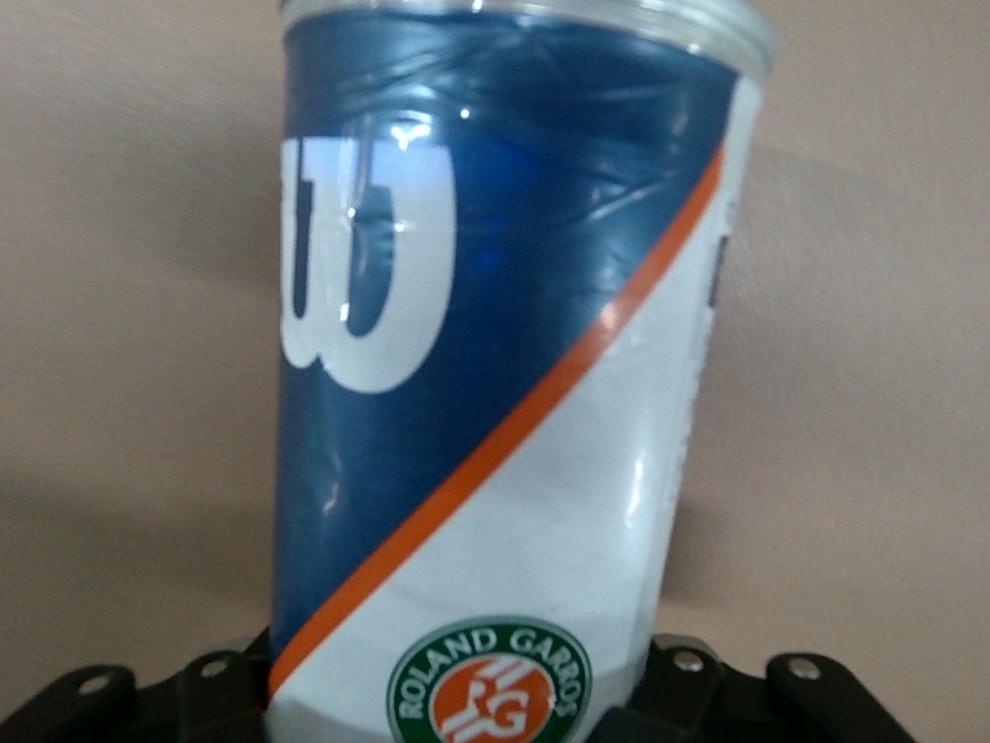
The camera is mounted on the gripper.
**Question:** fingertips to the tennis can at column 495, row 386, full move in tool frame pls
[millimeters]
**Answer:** 10 millimetres right, 67 millimetres up and 74 millimetres back, gripper frame.

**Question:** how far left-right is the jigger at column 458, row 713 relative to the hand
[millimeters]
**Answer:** I can't see the jigger here.

